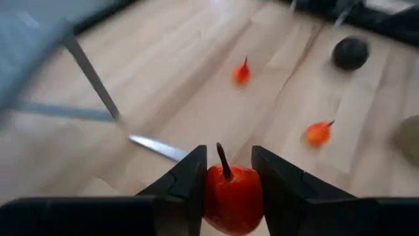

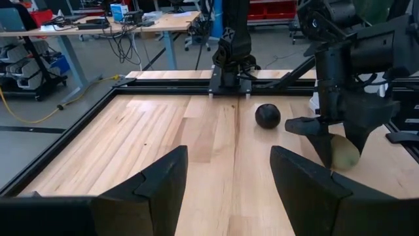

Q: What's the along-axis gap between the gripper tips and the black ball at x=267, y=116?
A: approximately 355 millimetres
